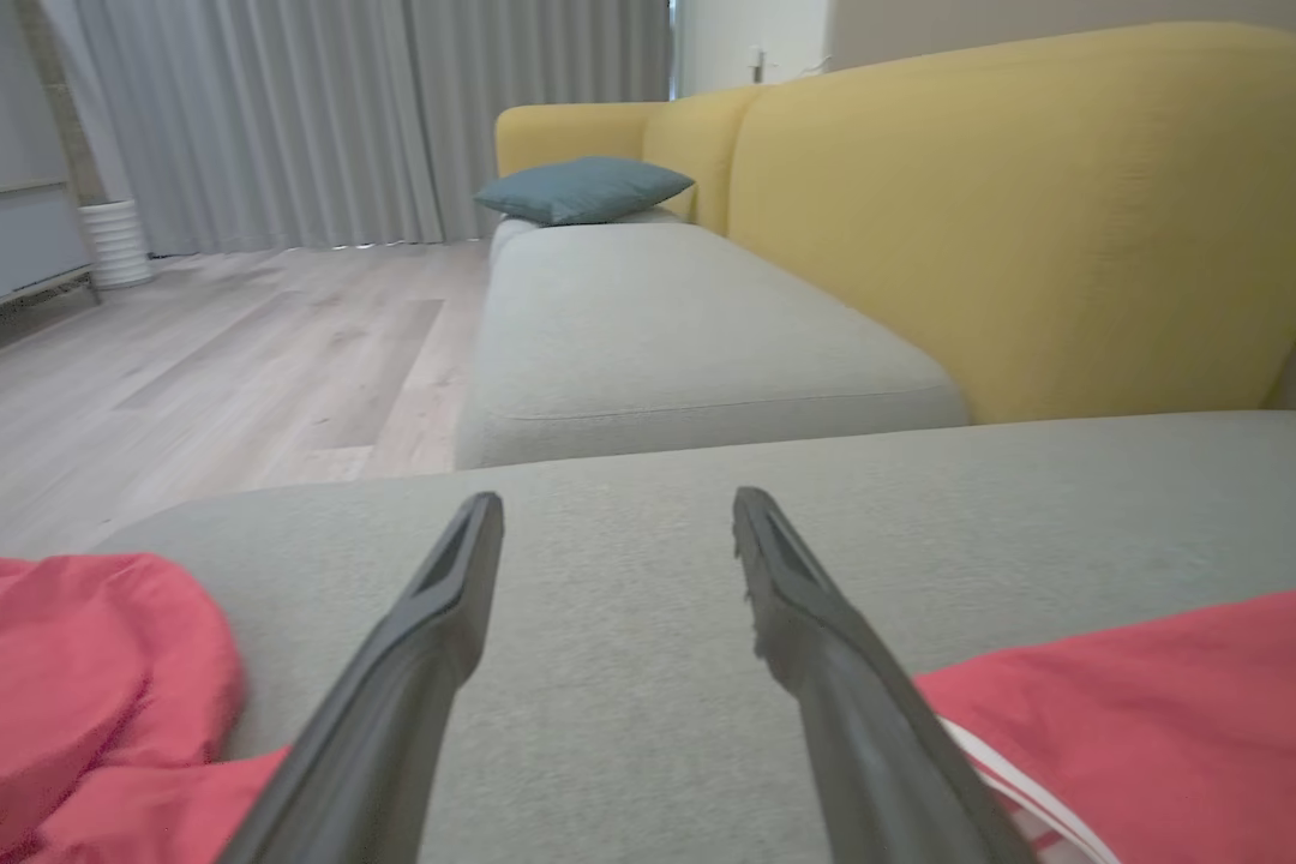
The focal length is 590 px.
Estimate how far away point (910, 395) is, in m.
0.627
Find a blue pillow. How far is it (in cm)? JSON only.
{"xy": [591, 190], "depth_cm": 156.7}
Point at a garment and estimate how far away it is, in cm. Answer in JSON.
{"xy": [46, 670], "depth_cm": 23.0}
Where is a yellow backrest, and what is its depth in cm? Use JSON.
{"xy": [1071, 199], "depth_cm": 54.0}
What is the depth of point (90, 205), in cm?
248.1
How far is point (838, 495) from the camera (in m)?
0.363
